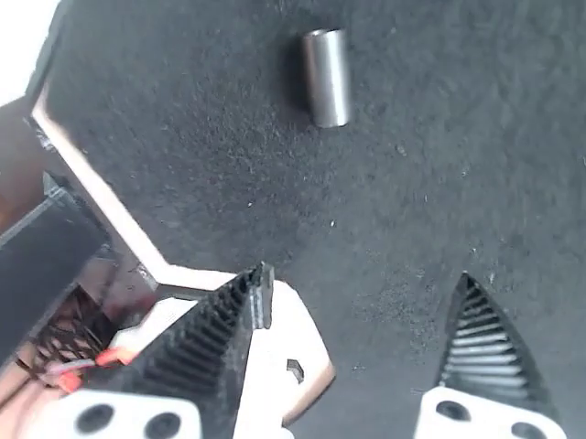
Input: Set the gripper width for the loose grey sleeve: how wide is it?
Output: 1.8 cm or so.
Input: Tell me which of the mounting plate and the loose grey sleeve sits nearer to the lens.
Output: Pretty sure it's the loose grey sleeve.
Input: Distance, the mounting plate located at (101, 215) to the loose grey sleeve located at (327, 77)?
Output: My estimate is 12.9 cm.
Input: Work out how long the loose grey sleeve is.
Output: 3.8 cm.
